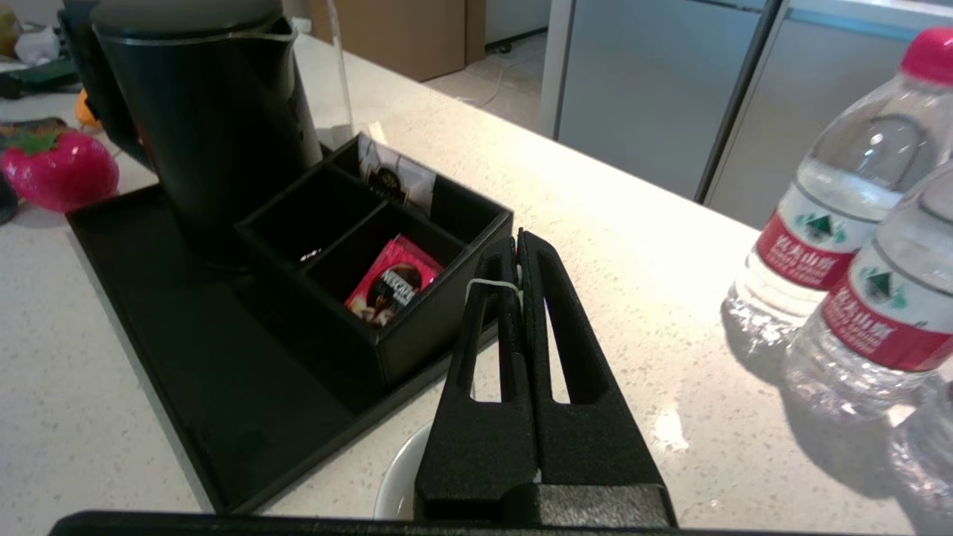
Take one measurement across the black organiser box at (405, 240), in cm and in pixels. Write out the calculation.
Real size ≈ 14.4 cm
Edges: (302, 318), (472, 190)
Size in the image = √((472 − 302)² + (318 − 190)²) = 213 px
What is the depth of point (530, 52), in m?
3.098
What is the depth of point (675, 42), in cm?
134.6
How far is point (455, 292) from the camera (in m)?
0.301
